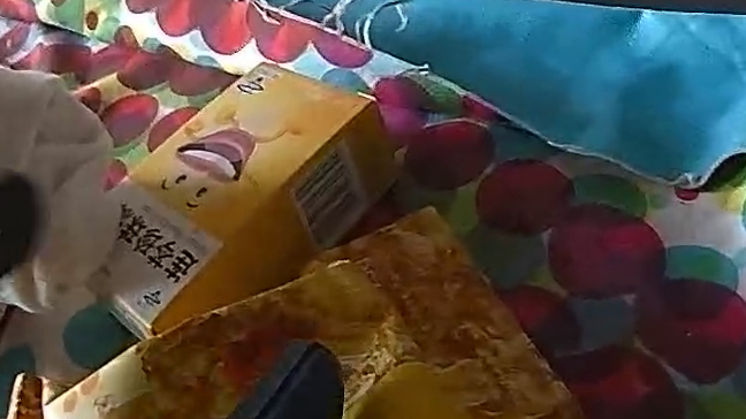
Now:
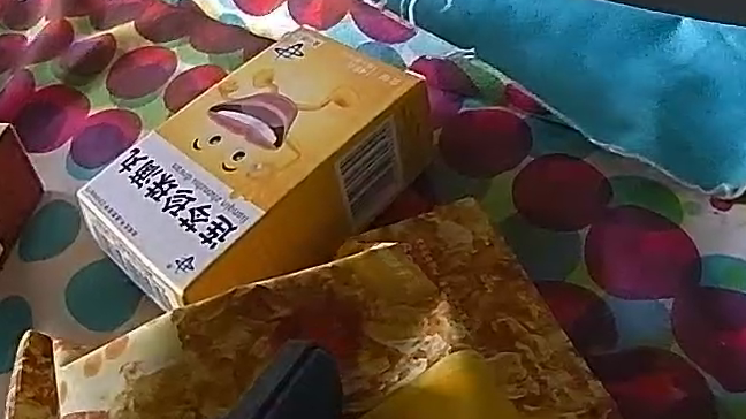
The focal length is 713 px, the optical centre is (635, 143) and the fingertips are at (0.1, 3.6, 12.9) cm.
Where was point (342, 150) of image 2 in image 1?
[295, 177]
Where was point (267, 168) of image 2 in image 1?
[226, 201]
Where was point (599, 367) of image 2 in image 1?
[562, 368]
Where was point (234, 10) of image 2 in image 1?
[207, 52]
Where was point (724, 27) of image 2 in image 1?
[686, 15]
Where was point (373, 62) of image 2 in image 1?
[330, 89]
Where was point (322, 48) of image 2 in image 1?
[281, 81]
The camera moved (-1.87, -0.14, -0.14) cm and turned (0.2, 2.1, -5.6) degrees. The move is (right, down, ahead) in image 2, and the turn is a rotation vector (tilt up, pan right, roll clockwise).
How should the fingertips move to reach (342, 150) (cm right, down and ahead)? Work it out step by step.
Same point in image 1: (295, 177)
Lens distortion: too large to triangulate
Depth ≈ 15.7 cm
Right of the camera ≈ -6.9 cm
Down from the camera ≈ 0.2 cm
Offset = (right, down, depth) - fingertips = (-6.9, 0.2, 15.7) - (0.1, 3.6, 12.9) = (-7.0, -3.4, 2.8) cm
Between the fingers? no
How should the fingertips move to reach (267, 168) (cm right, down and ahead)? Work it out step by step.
Same point in image 1: (226, 201)
Lens distortion: too large to triangulate
Depth ≈ 14.8 cm
Right of the camera ≈ -8.5 cm
Down from the camera ≈ 0.6 cm
Offset = (right, down, depth) - fingertips = (-8.5, 0.6, 14.8) - (0.1, 3.6, 12.9) = (-8.6, -3.0, 1.9) cm
Between the fingers? no
